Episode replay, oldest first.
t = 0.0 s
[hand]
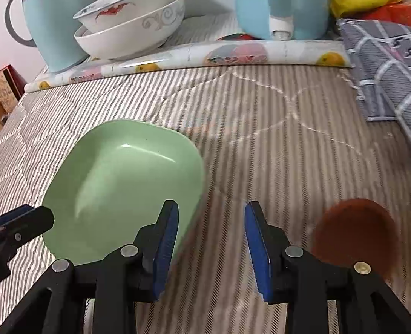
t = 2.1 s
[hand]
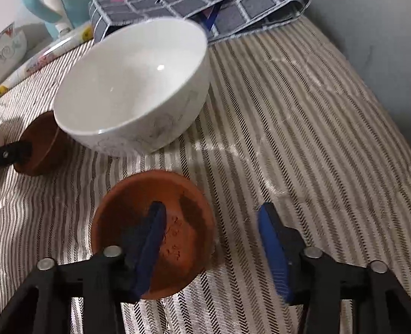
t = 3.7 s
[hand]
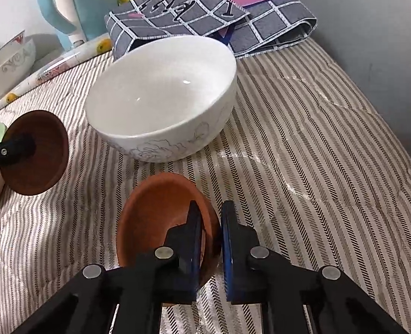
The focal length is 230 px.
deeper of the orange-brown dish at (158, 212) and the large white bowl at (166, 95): the large white bowl
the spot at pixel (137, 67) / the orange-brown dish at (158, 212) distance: 14 cm
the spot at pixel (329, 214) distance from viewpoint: 14 cm
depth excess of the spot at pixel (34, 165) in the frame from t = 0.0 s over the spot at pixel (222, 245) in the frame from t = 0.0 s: 9 cm
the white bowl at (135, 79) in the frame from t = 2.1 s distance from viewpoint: 18 cm
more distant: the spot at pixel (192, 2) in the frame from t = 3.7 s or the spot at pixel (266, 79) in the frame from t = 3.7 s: the spot at pixel (192, 2) in the frame from t = 3.7 s
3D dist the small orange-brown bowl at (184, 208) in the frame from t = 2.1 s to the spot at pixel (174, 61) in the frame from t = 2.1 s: 11 cm
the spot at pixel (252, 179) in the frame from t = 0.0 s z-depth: 20 cm
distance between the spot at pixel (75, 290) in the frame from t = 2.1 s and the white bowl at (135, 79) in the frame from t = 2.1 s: 17 cm
